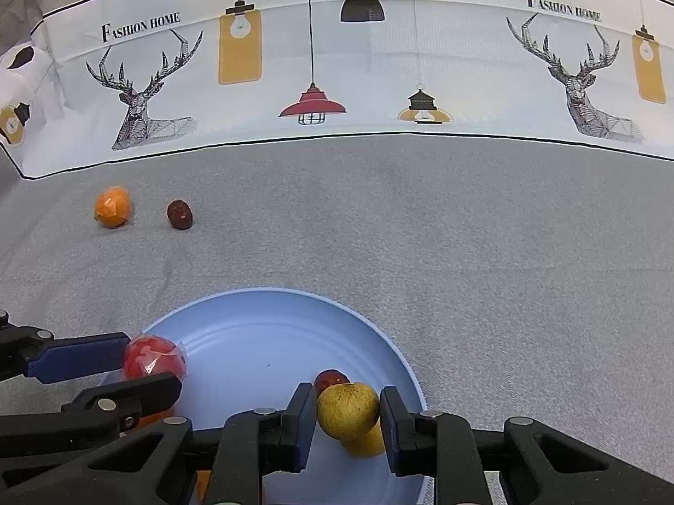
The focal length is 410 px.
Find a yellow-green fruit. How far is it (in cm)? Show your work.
Location: (347, 410)
Opposite edges: (345, 383), (350, 439)
Span in the image = √((350 − 345)² + (439 − 383)²) = 56 px
Actual span ≈ 2.0 cm
Distance from the camera = focal length × actual span ÷ span in the image = 410 × 2.0 ÷ 56 = 14.6 cm
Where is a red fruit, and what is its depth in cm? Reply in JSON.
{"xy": [150, 353], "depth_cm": 17.3}
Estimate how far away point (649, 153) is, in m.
0.425
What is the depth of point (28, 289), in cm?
30.6
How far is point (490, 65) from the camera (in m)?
0.461
